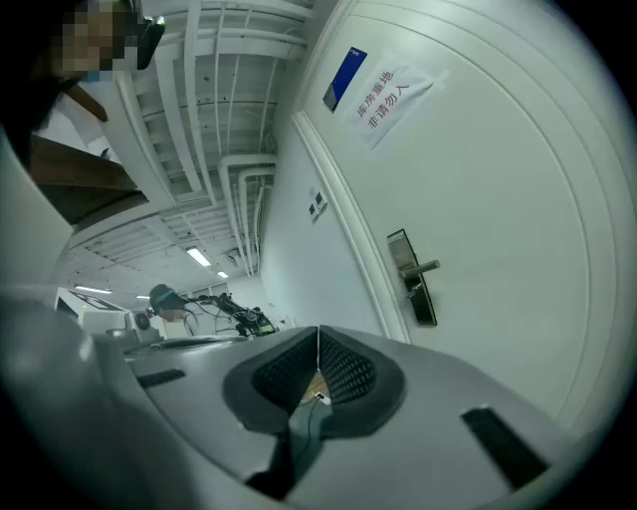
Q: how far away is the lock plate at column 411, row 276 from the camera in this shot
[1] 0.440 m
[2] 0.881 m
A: [1]
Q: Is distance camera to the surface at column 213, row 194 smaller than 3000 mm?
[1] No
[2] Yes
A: [2]
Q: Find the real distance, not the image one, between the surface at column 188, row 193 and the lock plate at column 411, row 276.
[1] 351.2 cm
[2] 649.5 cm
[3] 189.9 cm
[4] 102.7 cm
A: [3]
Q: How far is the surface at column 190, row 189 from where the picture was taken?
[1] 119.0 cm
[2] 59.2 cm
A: [1]
